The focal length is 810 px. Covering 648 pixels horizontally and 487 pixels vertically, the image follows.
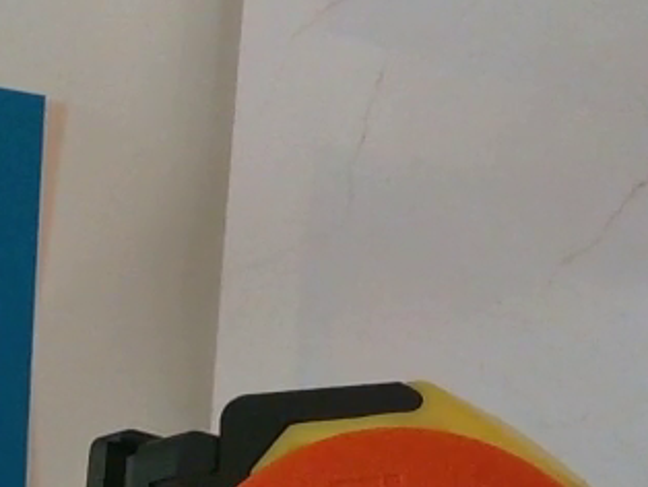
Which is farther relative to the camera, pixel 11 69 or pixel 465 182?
pixel 11 69

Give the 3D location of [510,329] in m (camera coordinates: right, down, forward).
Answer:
(0.092, 0.042, 0.391)

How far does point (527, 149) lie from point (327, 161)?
0.18m

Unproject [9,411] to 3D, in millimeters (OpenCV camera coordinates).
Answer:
(-250, 135, 660)

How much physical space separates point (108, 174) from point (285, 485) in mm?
653

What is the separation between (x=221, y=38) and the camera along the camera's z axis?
29.56 inches

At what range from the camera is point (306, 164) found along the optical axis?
1.883 feet

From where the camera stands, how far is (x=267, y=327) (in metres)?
0.60

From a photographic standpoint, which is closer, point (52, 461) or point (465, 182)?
point (465, 182)

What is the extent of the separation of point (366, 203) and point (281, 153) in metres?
0.12

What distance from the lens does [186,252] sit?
0.73m

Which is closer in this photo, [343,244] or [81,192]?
[343,244]

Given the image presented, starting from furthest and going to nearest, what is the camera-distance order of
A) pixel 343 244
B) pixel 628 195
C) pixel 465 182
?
pixel 343 244 → pixel 465 182 → pixel 628 195

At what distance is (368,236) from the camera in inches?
19.77

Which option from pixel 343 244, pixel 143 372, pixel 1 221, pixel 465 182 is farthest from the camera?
pixel 143 372

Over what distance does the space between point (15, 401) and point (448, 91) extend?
0.43 meters

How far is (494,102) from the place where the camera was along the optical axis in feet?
1.37

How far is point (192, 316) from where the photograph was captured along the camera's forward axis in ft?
2.42

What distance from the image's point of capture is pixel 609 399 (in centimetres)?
33.6

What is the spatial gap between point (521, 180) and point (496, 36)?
79 millimetres

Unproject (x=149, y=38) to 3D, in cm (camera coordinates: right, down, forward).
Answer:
(-14.4, -17.1, 71.7)

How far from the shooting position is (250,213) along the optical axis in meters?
0.64

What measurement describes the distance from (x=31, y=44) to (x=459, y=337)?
0.44 metres
